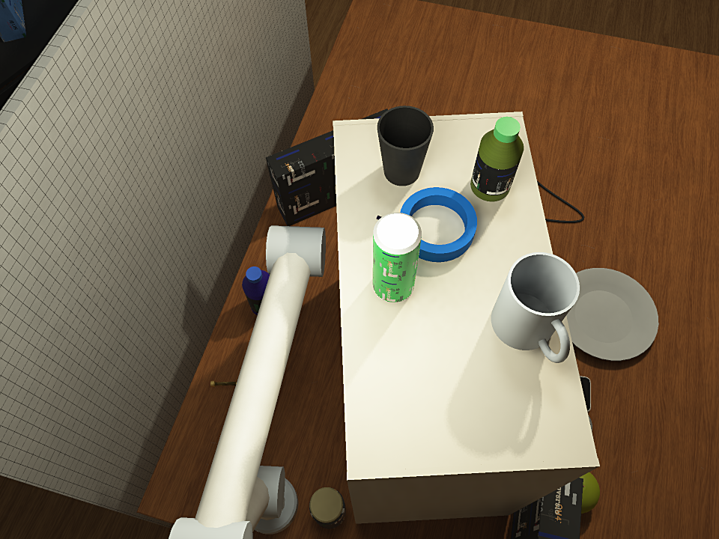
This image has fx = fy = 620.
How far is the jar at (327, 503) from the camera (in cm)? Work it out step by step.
True size ≈ 6.7 cm
Edge pixels: (327, 487), (327, 528)
Size in the image = 528 - 487 = 41 px
Depth = focal length * true size / size in the image = 620 * 6.7 / 41 = 101.3 cm
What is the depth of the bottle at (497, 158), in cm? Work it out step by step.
True size ≈ 5.1 cm
Edge pixels: (478, 152), (517, 165)
Size in the image = sqrt((517 - 478)^2 + (165 - 152)^2) = 41 px
Depth = focal length * true size / size in the image = 620 * 5.1 / 41 = 77.1 cm
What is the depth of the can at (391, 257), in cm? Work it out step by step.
True size ≈ 5.0 cm
Edge pixels: (373, 257), (418, 257)
Size in the image = 418 - 373 = 45 px
Depth = focal length * true size / size in the image = 620 * 5.0 / 45 = 68.9 cm
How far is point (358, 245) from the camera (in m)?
0.82
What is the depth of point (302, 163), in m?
1.27
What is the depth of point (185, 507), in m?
1.16
